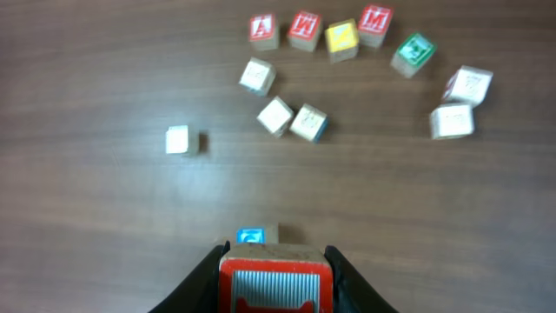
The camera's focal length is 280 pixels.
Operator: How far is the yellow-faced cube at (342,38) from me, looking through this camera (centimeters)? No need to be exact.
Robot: 32
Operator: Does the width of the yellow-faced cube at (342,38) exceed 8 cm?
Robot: nope
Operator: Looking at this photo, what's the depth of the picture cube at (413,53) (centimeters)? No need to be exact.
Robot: 30
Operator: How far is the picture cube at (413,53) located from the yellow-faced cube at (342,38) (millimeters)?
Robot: 79
